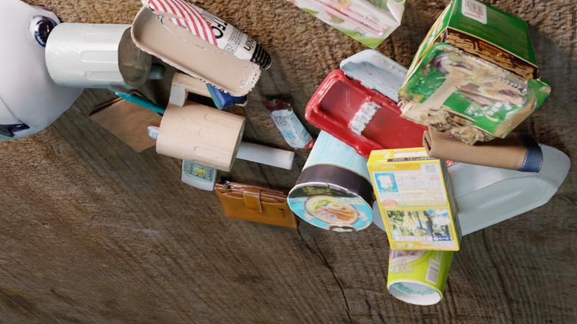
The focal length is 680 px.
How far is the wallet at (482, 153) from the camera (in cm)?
73.3
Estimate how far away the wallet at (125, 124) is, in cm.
102.2
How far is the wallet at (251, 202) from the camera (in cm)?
111.4
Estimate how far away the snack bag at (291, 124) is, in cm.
91.4
